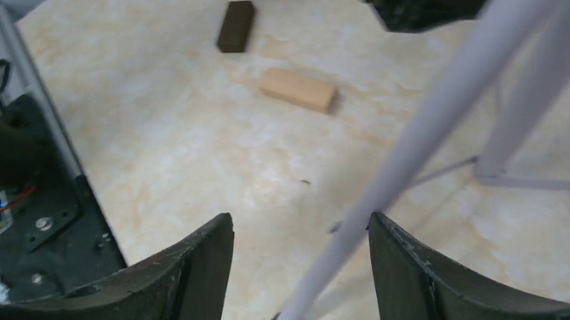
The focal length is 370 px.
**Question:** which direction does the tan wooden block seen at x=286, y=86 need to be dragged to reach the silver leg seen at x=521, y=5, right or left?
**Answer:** right

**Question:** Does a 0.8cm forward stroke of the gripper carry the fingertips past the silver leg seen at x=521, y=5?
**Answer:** no

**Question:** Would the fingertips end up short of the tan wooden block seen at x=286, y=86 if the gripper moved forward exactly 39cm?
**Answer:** no

